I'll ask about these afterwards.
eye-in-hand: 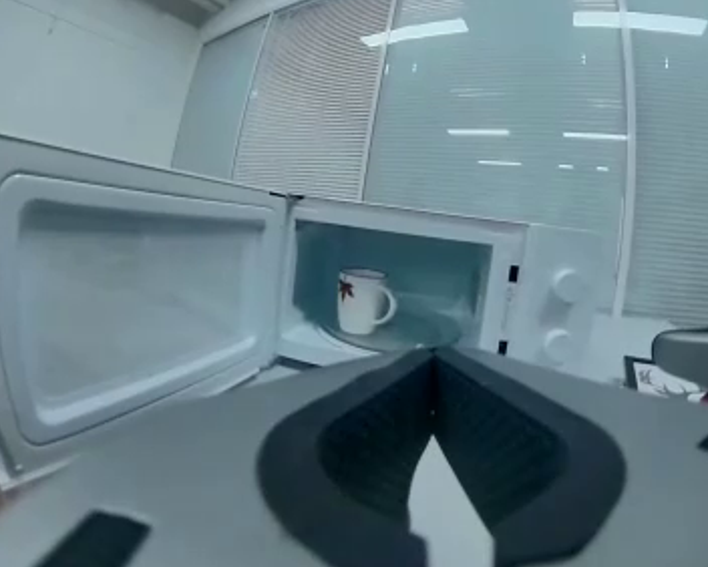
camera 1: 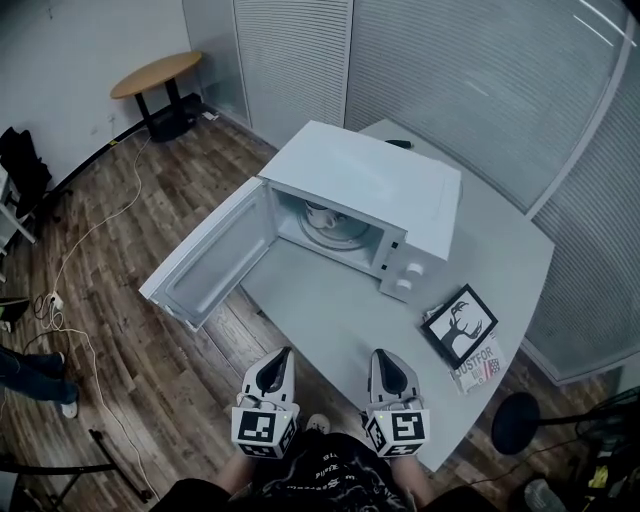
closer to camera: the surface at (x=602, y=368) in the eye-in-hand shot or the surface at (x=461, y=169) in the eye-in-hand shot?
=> the surface at (x=602, y=368) in the eye-in-hand shot
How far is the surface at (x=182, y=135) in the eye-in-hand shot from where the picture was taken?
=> 247.4 centimeters
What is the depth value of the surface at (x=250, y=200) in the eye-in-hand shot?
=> 35.3 centimeters
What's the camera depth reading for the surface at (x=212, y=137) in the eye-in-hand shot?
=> 213.5 centimeters
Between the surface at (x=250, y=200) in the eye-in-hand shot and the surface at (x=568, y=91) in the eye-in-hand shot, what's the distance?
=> 113.2 centimeters
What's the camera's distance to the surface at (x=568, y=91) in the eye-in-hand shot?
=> 76.0 centimeters
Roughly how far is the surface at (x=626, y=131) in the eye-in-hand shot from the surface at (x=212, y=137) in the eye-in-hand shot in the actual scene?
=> 258.7 centimeters
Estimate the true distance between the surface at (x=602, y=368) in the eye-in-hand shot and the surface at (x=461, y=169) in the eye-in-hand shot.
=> 85.8 centimeters
